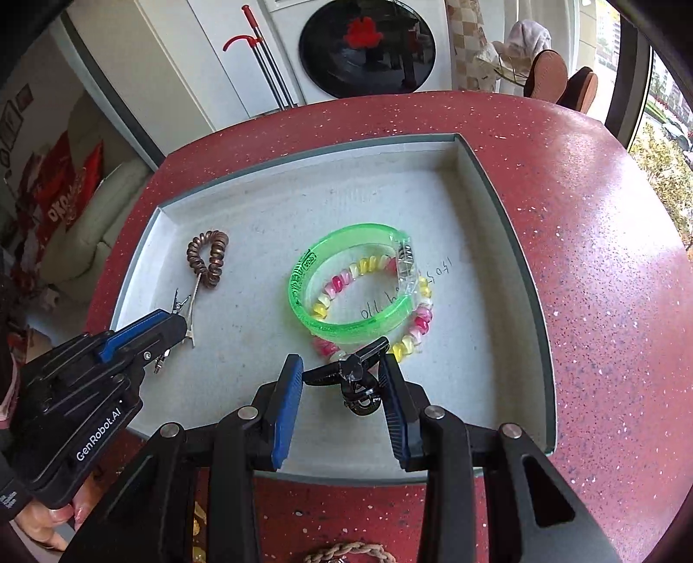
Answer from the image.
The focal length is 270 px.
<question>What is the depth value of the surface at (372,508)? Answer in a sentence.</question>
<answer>The surface at (372,508) appears at a camera distance of 10.7 cm.</answer>
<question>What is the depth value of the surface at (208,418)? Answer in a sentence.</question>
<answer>The surface at (208,418) appears at a camera distance of 14.6 cm.</answer>
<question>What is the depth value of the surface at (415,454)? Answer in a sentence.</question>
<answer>The surface at (415,454) appears at a camera distance of 6.2 cm.</answer>
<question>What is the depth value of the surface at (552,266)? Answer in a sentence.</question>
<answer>The surface at (552,266) appears at a camera distance of 13.7 cm.</answer>
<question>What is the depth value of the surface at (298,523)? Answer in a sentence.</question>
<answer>The surface at (298,523) appears at a camera distance of 10.9 cm.</answer>
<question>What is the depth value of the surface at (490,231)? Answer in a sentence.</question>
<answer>The surface at (490,231) appears at a camera distance of 14.1 cm.</answer>
